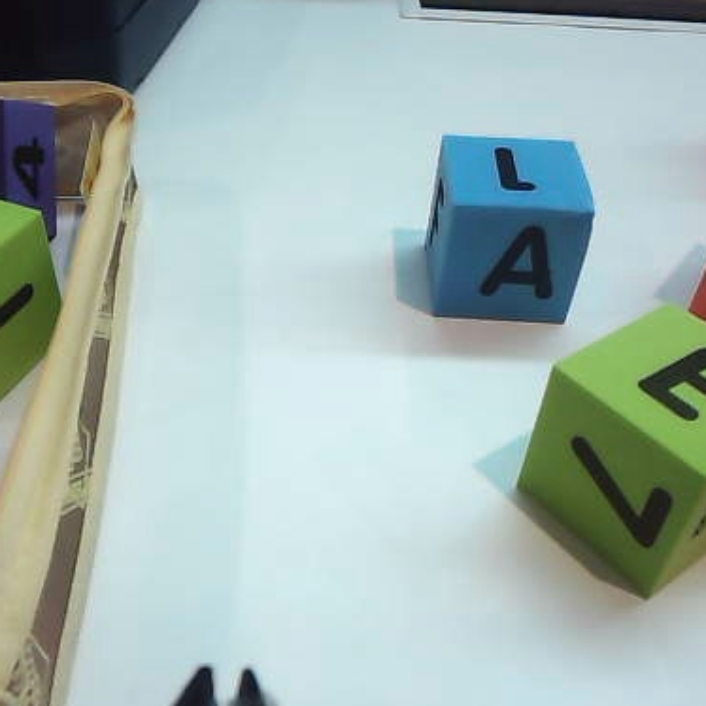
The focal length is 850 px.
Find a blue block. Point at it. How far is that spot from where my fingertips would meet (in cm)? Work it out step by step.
Where the fingertips would meet: at (223, 702), depth ≈ 9.5 cm
Blue block: at (510, 219), depth ≈ 29.6 cm
Ahead = object depth - fingertip depth = 29.6 - 9.5 = 20.1 cm
Right of the fingertips ≈ 8.0 cm
Down from the fingertips ≈ -8.6 cm
Total distance = √(ahead² + right² + down²) = √(20.1² + 8.0² + (-8.6)²) = 23.3 cm
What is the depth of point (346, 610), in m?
0.23
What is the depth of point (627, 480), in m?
0.22
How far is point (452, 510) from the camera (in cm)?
25.6
